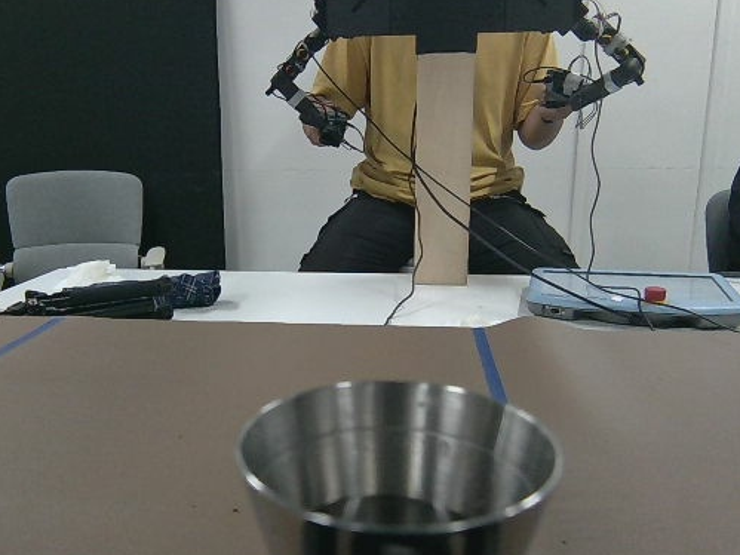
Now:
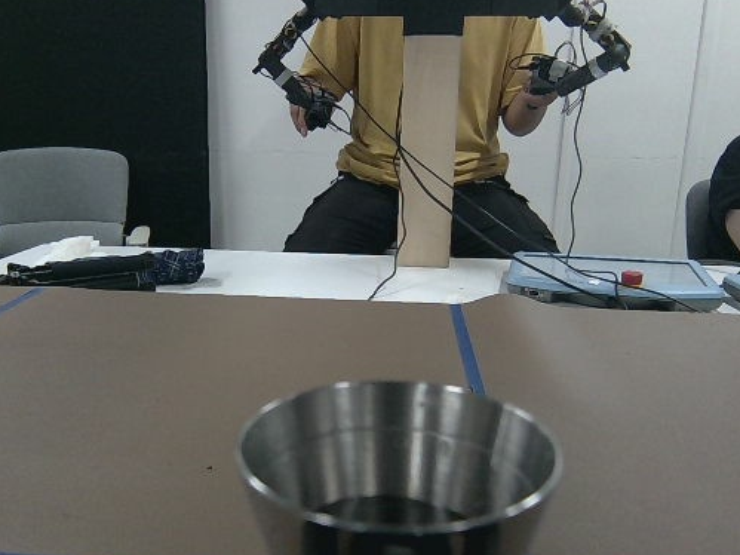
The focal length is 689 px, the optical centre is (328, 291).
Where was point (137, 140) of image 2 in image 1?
[151, 161]
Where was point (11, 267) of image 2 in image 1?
[28, 295]
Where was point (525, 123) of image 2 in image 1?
[541, 137]
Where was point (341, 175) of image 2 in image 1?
[356, 193]
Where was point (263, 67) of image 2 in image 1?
[275, 88]
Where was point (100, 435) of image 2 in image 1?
[122, 475]
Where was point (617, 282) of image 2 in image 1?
[640, 298]
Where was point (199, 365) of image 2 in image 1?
[220, 398]
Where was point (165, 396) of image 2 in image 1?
[187, 432]
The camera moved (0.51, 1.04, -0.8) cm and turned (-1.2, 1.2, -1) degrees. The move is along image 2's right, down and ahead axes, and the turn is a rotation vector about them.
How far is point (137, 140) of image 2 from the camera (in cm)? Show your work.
Match in image 1: (151, 161)
Lens distortion: small
Corrected for the turn = (151, 161) rotated by (1.2, -1.2, 1) degrees = (137, 142)
Parallax in y = 142 - 140 = 2 px, too small to triangulate
Depth by eye ≈ 236.5 cm
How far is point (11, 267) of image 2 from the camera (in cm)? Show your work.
Match in image 1: (28, 295)
Lens distortion: small
Corrected for the turn = (28, 295) rotated by (1.2, -1.2, 1) degrees = (11, 275)
Parallax in y = 275 - 267 = 8 px, too small to triangulate
Depth by eye ≈ 97.9 cm
